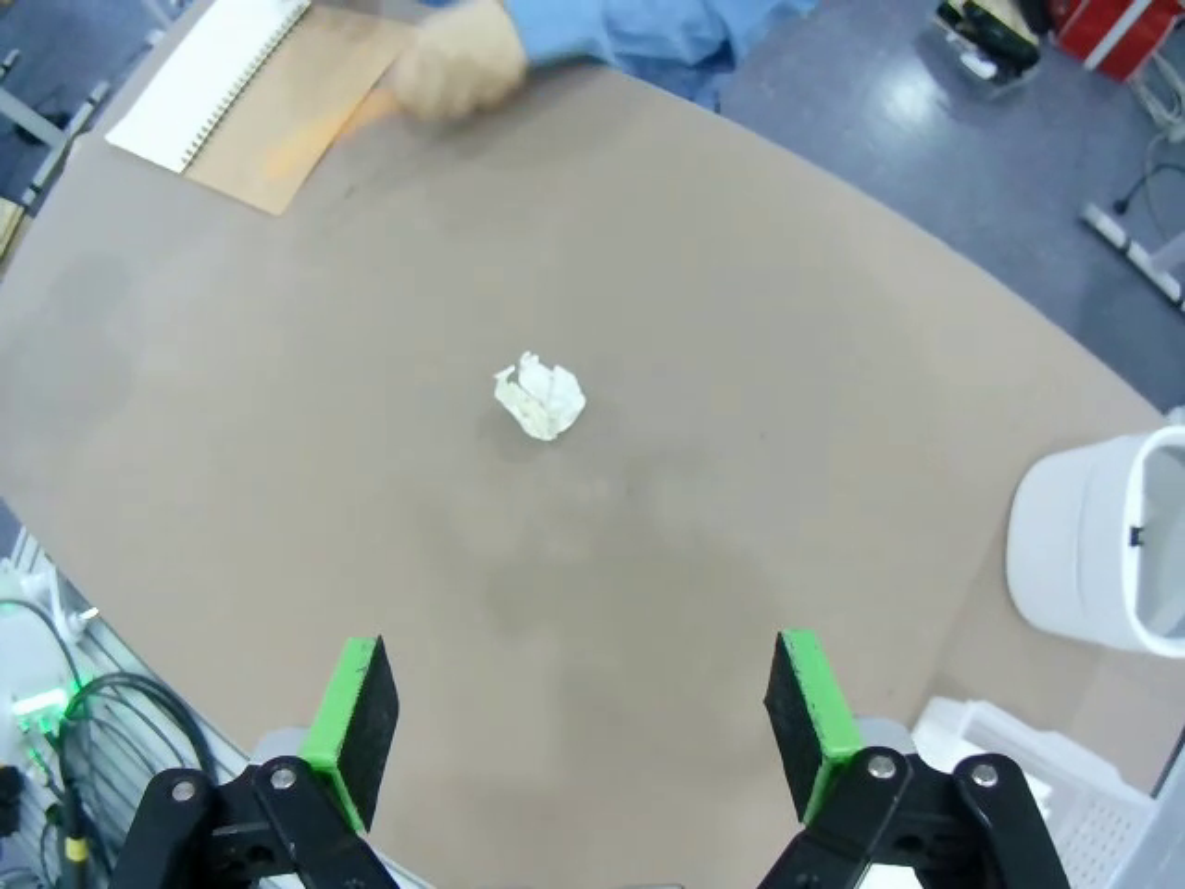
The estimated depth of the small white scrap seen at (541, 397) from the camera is 42.0 centimetres.
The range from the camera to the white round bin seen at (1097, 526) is 30.5 centimetres.
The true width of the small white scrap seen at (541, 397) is 5.2 centimetres.
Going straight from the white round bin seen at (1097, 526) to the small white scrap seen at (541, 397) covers 34.7 centimetres.
